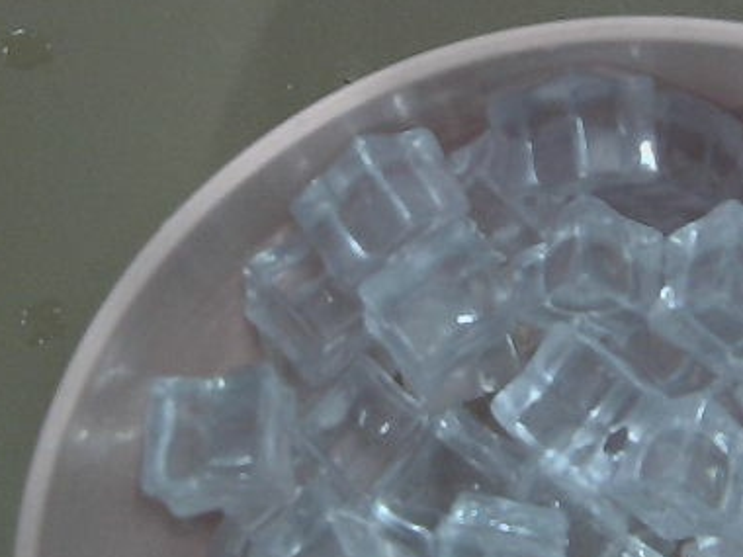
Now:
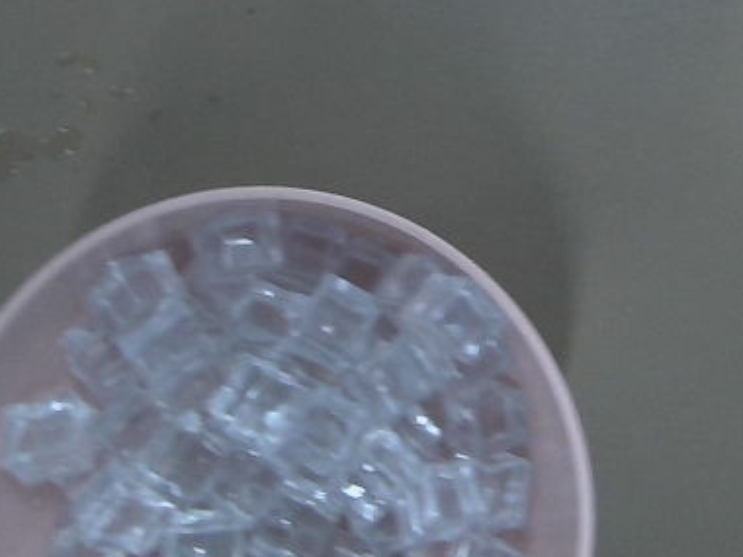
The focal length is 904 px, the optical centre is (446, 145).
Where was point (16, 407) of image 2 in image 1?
[167, 381]
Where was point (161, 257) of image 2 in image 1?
[425, 139]
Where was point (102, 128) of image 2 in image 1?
out of view
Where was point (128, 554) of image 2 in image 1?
out of view
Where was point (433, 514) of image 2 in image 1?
out of view
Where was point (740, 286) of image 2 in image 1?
out of view
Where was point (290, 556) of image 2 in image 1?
out of view
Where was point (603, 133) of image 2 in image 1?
out of view
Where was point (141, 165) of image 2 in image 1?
out of view
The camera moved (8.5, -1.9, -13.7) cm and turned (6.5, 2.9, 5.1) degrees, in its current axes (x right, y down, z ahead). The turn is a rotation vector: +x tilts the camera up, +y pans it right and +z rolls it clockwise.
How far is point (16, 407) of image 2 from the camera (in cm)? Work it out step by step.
In image 1: (167, 381)
Lens distortion: small
Corrected for the turn = (167, 381) rotated by (-6.5, -2.9, -5.1) degrees = (132, 527)
Disparity in y = 527 - 407 = 120 px
Pixels from centre = 527 - 145 = 382 px
Depth = (focal length * move down - pixels from centre * move ahead) / disparity = (904 * (-1.9) - 382 * (-13.7)) / 120 = (-1717.6 - (-5233.4)) / 120 = 3515.8 / 120 = 29.3 cm
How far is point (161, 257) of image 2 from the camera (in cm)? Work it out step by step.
In image 1: (425, 139)
Lens distortion: small
Corrected for the turn = (425, 139) rotated by (-6.5, -2.9, -5.1) degrees = (383, 246)
Disparity in x = 383 - 161 = 222 px
Pixels from centre = 383 - 446 = -63 px
Depth = (focal length * move right - pixels from centre * move ahead) / disparity = (904 * 8.5 - (-63) * (-13.7)) / 222 = (7684 - 863.1) / 222 = 6820.9 / 222 = 30.7 cm
